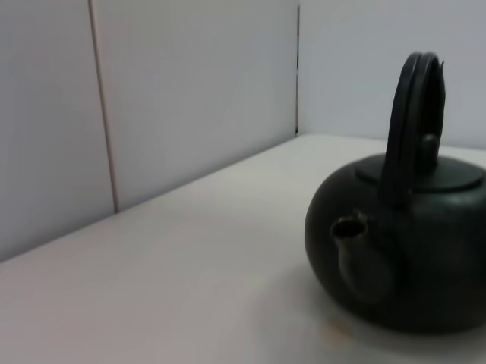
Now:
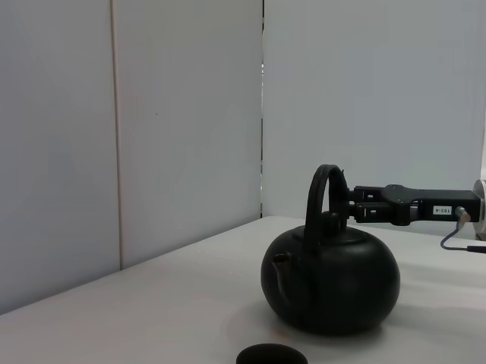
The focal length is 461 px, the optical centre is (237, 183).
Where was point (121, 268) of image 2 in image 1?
[115, 211]
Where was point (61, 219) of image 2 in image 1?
[16, 151]
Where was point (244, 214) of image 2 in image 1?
[275, 134]
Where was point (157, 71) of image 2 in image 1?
out of view
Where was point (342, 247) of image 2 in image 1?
[448, 196]
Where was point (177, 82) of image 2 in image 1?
out of view
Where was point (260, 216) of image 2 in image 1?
[295, 134]
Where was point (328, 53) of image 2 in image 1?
out of view
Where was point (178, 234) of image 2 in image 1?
[189, 164]
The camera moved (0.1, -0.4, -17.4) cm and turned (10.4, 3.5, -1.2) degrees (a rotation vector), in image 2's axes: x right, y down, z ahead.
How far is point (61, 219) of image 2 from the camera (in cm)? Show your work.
Match in image 1: (16, 151)
Lens distortion: small
With the camera's turn undone = (16, 151) rotated by (-10.4, -3.5, 1.2) degrees = (-21, 230)
Disparity in x = -21 - 61 = -82 px
Pixels from centre = -21 - 237 = -258 px
Depth = (focal length · move right - pixels from centre · move ahead) / disparity = (461 · 0.1 - (-258) · (-17.4)) / (-82) = (46.1 - 4489.2) / (-82) = -4443.1 / (-82) = 54.2 cm
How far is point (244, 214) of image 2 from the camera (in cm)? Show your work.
Match in image 1: (275, 134)
Lens distortion: small
With the camera's turn undone = (275, 134) rotated by (-10.4, -3.5, 1.2) degrees = (247, 218)
Disparity in y = 218 - 214 = 4 px, too small to triangulate
Estimated depth ≈ 90.9 cm
